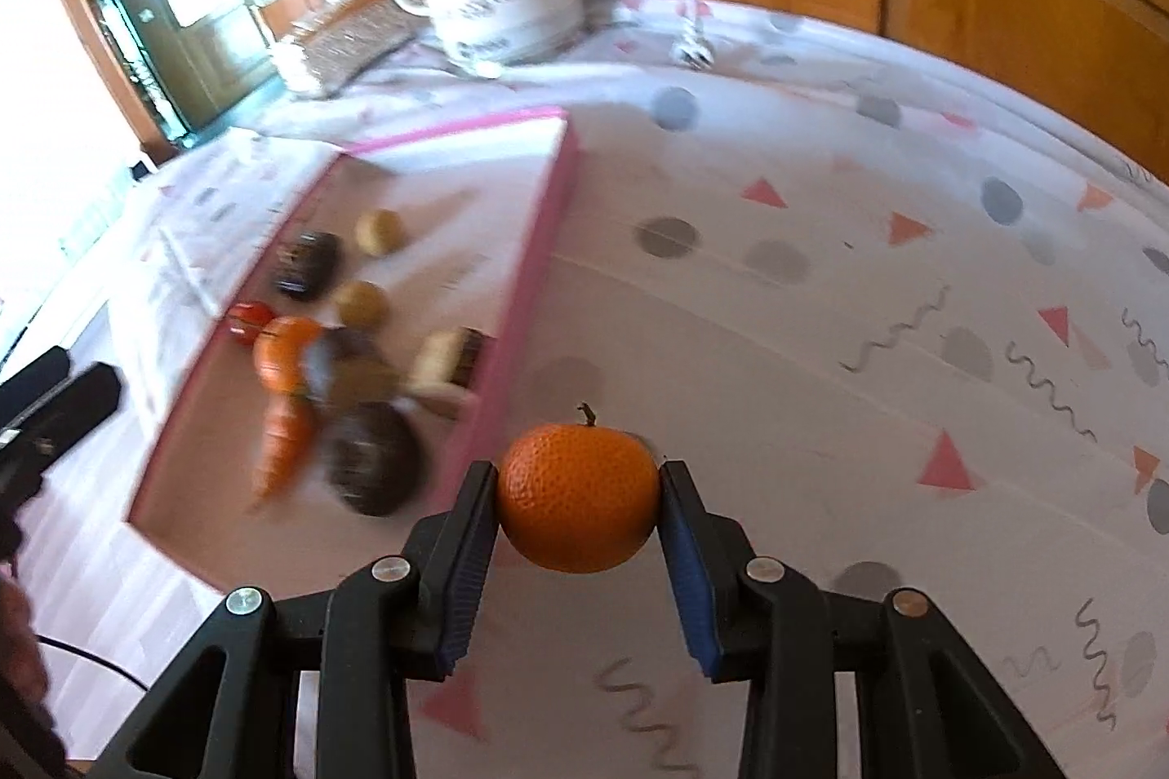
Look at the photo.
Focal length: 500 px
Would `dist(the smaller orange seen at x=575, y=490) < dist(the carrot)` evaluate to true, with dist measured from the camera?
yes
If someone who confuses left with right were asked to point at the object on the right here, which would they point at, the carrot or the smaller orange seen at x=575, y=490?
the carrot
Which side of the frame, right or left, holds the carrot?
left
